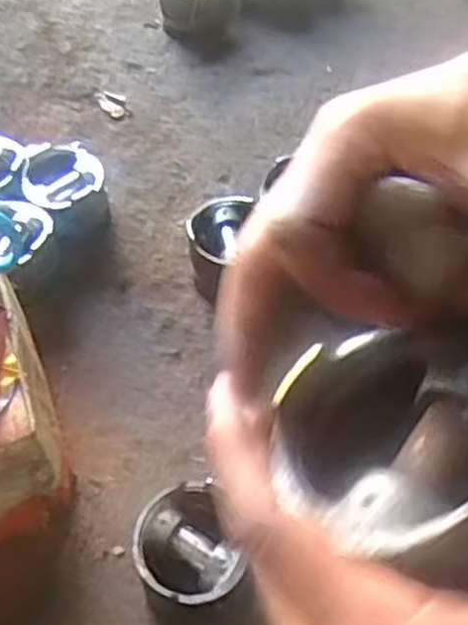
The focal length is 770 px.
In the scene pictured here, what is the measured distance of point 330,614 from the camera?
0.207m

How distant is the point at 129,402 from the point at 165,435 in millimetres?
55

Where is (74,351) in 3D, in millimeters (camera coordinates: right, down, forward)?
(-169, 40, 821)

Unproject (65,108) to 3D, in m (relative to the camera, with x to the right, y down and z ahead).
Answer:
(-0.235, -0.285, 1.042)

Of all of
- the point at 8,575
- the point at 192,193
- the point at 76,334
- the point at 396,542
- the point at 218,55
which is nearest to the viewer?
the point at 396,542

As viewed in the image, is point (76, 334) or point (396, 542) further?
point (76, 334)

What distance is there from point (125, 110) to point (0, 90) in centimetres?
19.2

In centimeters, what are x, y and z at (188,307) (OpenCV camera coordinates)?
(-5.0, -0.7, 86.1)

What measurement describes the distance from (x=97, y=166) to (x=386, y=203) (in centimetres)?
70.3

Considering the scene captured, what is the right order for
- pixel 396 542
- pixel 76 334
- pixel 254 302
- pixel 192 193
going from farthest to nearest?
1. pixel 192 193
2. pixel 76 334
3. pixel 254 302
4. pixel 396 542

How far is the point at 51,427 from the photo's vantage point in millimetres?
686

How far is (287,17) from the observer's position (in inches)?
44.31

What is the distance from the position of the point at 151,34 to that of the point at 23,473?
75.8 centimetres

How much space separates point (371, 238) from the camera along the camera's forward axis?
23.3 centimetres

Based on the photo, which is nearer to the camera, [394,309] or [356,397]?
[394,309]

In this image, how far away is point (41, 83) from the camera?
108.1 centimetres

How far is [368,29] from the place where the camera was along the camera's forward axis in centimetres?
114.8

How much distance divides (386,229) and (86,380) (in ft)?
2.017

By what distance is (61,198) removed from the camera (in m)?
0.857

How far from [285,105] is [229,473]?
88.9 centimetres

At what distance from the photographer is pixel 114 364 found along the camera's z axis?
2.695ft

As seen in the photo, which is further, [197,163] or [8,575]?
[197,163]

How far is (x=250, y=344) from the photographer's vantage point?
26.5cm
